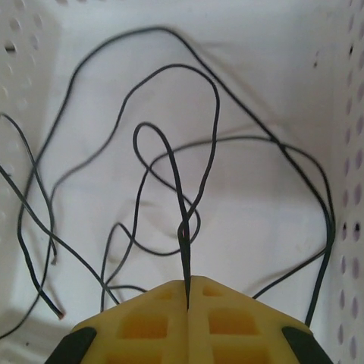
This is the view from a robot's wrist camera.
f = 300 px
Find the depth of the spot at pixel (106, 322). Looks like 6.6cm.
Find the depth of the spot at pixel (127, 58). Looks like 20.2cm.
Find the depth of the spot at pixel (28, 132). Looks like 20.2cm.
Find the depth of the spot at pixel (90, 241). Looks like 18.7cm.
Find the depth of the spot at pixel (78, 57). Looks like 21.1cm.
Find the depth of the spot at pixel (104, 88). Looks like 20.3cm.
